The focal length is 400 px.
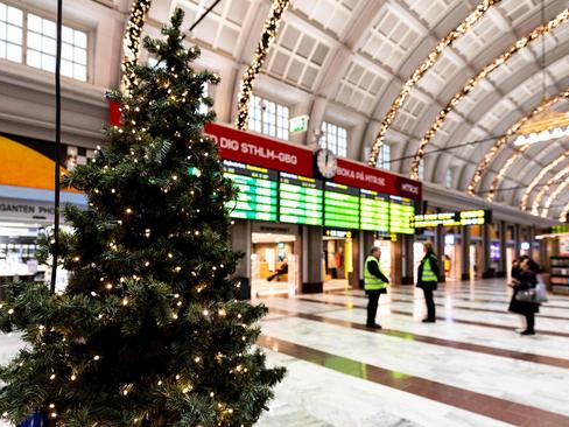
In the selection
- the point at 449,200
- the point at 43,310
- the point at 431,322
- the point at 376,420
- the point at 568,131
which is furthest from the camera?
the point at 449,200

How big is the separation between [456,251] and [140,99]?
21144mm

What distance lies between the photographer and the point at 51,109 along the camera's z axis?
8.85 m

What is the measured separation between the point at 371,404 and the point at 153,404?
2.22 metres

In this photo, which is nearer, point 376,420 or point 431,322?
point 376,420

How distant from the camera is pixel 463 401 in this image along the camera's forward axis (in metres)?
3.74

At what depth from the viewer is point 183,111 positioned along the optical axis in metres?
2.78

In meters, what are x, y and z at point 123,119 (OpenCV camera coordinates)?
(-1.14, -0.67, 2.97)

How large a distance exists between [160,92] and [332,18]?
36.6 feet

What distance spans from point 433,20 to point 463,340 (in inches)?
460

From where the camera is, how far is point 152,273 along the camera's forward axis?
2.47 metres

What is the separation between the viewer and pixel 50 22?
9389mm

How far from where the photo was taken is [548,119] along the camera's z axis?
1000 cm

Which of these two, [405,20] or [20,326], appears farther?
[405,20]

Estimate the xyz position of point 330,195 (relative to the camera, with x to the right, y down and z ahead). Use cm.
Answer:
(149, -58, 1283)

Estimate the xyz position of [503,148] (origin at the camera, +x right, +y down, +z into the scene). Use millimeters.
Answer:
(12911, -3820, 23021)

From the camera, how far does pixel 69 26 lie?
31.5 ft

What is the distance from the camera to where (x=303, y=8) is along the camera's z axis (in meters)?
11.8

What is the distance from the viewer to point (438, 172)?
787 inches

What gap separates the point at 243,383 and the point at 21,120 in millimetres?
8258

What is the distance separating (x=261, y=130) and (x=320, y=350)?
872cm

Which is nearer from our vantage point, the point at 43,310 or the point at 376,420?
the point at 43,310

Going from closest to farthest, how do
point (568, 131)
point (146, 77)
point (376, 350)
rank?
point (146, 77), point (376, 350), point (568, 131)
